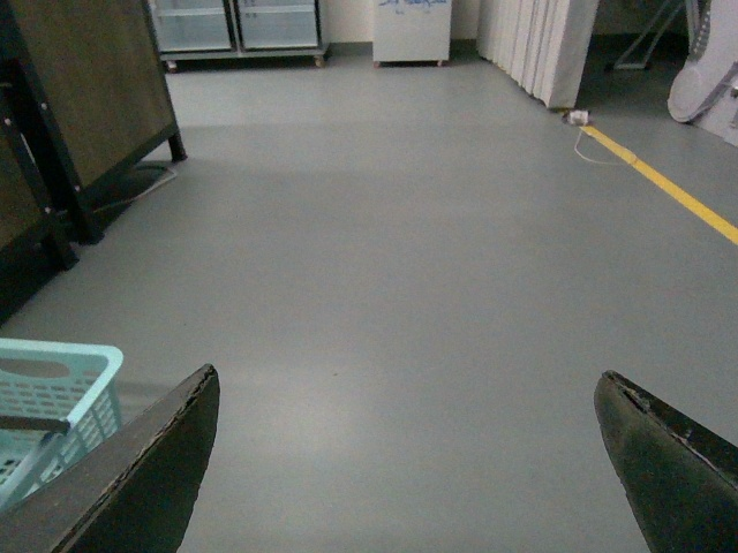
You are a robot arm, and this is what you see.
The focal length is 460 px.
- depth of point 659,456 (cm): 8.0
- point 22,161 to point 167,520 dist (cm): 126.6
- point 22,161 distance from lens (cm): 104.1
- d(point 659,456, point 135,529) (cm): 8.8
